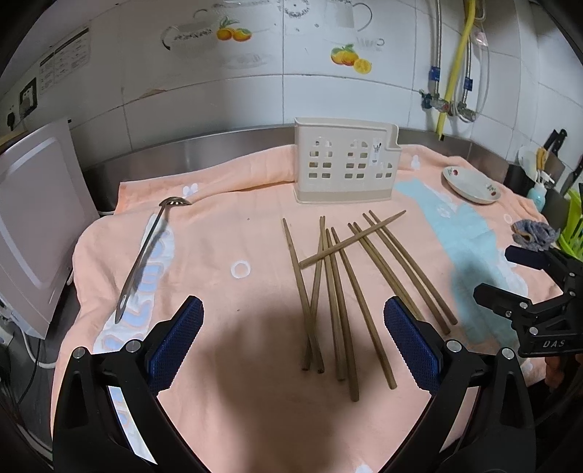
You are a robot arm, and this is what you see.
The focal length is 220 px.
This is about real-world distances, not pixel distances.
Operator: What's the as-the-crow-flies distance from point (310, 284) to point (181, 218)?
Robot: 24.1 cm
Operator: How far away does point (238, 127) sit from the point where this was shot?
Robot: 40.4 cm
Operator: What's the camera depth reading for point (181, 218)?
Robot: 34.3 cm
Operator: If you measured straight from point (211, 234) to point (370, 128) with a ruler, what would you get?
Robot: 29.6 cm
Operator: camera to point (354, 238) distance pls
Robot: 30.8 cm
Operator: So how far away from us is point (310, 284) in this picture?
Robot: 25.7 cm
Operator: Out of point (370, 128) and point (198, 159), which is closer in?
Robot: point (370, 128)
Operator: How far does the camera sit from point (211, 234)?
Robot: 32.1 cm
